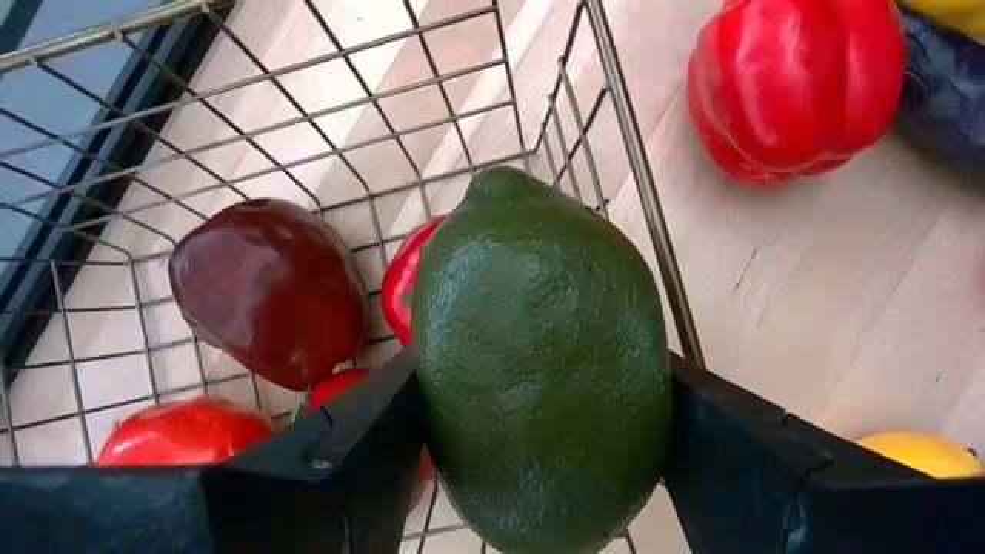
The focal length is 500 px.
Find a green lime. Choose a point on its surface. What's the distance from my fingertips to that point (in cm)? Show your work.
Where the fingertips would meet: at (543, 369), depth: about 11.0 cm
Green lime: at (537, 362), depth: about 7.9 cm
Forward = object depth - fingertip depth = 7.9 - 11.0 = -3.1 cm
Right of the fingertips: about -0.4 cm
Down from the fingertips: about -0.6 cm
Total distance = sqrt(forward^2 + right^2 + down^2) = sqrt((-3.1)^2 + (-0.4)^2 + (-0.6)^2) = 3.2 cm
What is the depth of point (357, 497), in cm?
6.2
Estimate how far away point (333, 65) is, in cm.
27.1
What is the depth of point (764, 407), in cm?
7.6
